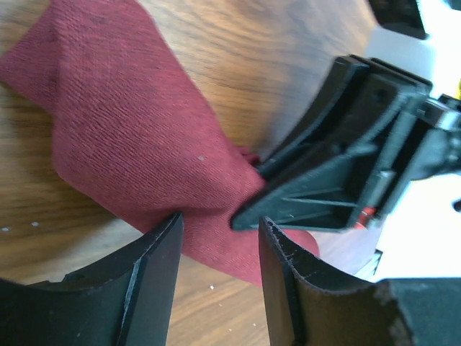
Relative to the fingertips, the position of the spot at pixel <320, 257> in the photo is lower.
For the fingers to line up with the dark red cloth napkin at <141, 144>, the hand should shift 3 cm left.
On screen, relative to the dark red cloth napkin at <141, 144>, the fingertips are lower.
